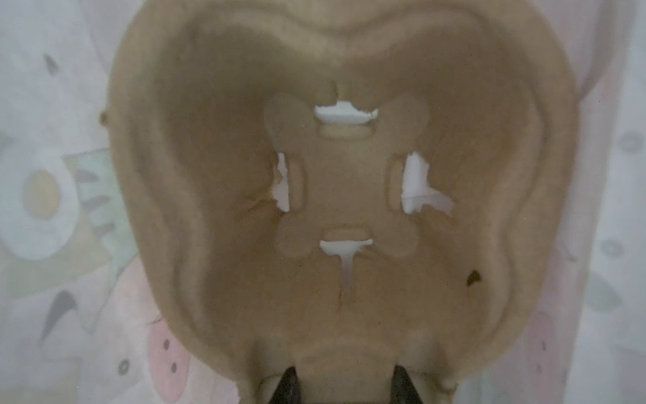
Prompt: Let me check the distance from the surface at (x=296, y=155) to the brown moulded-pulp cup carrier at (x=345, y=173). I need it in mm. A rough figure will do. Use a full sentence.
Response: Between the surface at (x=296, y=155) and the brown moulded-pulp cup carrier at (x=345, y=173), the distance is 18 millimetres.

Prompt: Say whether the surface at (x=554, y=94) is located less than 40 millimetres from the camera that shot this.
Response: no

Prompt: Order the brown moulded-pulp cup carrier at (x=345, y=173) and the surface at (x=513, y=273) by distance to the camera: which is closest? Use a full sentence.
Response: The nearer to the camera, of the brown moulded-pulp cup carrier at (x=345, y=173) and the surface at (x=513, y=273), is the surface at (x=513, y=273).

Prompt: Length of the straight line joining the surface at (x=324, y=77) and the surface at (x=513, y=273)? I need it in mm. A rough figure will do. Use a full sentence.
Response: The distance separating the surface at (x=324, y=77) and the surface at (x=513, y=273) is roughly 69 millimetres.

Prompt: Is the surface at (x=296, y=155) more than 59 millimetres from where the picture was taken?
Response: yes

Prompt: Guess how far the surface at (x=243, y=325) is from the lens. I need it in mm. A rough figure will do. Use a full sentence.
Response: From the lens, the surface at (x=243, y=325) is about 91 millimetres away.

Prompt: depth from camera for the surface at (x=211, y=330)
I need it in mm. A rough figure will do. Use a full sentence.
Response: The estimated depth of the surface at (x=211, y=330) from the camera is 85 millimetres.

